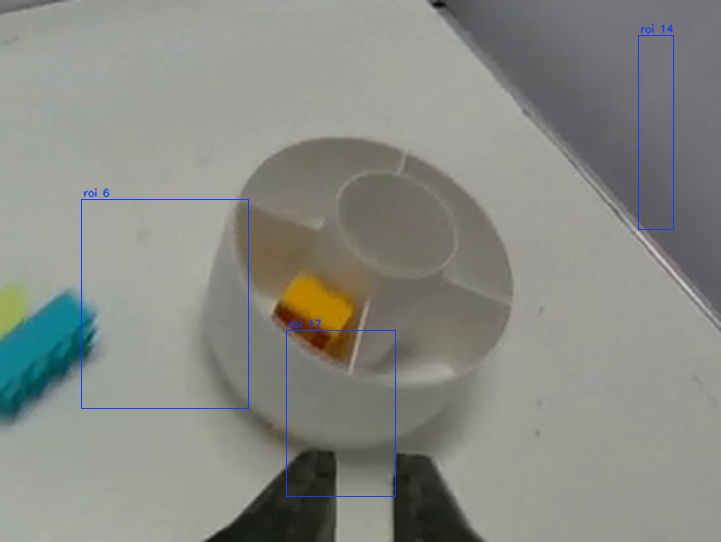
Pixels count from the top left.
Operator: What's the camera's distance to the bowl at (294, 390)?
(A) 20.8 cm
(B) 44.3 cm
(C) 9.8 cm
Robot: B
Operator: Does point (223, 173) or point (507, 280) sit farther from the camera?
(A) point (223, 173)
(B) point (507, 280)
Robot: A
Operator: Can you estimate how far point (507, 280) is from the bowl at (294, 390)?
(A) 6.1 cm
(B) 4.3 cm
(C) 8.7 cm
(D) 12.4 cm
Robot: D
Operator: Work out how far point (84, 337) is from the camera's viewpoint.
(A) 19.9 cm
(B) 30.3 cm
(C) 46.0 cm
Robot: C
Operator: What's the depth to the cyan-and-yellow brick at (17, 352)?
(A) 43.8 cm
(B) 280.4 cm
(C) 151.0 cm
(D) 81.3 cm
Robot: A
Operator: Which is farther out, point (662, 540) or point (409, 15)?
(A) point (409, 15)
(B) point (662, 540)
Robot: A
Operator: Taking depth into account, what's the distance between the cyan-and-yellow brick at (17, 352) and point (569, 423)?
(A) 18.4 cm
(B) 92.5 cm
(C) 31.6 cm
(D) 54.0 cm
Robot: C
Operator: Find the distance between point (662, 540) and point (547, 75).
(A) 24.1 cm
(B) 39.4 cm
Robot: B
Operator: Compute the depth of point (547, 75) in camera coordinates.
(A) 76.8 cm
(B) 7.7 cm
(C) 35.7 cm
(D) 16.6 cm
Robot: A
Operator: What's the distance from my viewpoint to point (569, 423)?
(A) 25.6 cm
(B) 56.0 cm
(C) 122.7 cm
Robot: B
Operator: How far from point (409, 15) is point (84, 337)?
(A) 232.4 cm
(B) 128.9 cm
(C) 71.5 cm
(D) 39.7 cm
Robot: D
